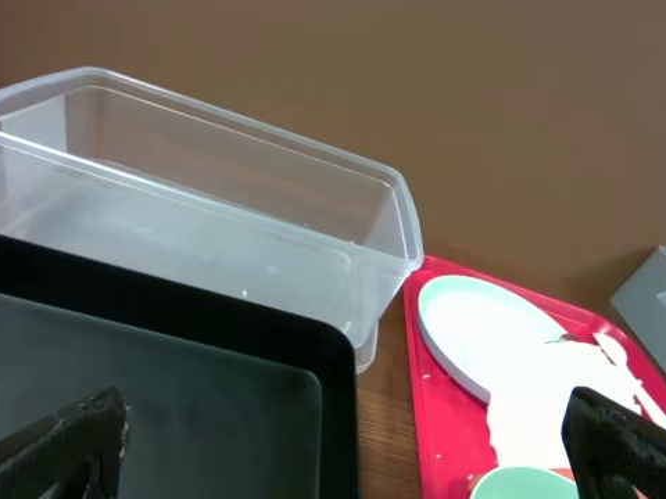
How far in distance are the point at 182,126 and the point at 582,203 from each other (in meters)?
0.504

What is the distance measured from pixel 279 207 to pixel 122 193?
214mm

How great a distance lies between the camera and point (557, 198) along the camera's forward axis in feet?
1.931

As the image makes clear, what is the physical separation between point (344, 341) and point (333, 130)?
0.346 meters

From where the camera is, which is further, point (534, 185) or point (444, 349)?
point (534, 185)

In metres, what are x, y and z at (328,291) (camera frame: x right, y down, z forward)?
(-0.003, 0.030, 0.321)

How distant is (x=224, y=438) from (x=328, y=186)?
0.275 metres

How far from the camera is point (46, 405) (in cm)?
24.7

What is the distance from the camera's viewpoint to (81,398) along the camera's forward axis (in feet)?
0.842

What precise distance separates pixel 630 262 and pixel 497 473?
0.513 metres

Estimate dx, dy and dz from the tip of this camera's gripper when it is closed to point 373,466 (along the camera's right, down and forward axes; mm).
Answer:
(24, 104, 189)

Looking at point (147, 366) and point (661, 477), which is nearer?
point (661, 477)

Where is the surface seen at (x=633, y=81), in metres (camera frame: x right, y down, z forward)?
(0.351, -0.197, 0.509)

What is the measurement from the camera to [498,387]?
1.128 ft

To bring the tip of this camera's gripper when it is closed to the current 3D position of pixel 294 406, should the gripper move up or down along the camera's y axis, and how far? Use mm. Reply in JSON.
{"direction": "down", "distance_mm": 71}

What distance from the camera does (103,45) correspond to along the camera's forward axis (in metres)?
0.554

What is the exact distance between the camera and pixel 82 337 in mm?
292

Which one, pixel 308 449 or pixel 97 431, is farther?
pixel 308 449

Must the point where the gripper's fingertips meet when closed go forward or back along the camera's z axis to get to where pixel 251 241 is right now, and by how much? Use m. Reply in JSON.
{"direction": "forward", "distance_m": 0.203}

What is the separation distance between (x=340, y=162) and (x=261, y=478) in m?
0.299

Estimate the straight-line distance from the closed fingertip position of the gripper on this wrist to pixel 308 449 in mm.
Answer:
203

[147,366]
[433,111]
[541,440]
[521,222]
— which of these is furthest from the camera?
[521,222]

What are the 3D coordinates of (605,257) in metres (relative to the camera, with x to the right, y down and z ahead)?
(0.388, 0.011, 0.622)

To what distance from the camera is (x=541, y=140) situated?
553mm

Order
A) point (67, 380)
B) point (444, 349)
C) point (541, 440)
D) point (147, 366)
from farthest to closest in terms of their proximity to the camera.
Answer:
point (444, 349), point (541, 440), point (147, 366), point (67, 380)

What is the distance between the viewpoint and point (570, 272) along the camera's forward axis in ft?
2.105

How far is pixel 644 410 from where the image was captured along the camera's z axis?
1.392 feet
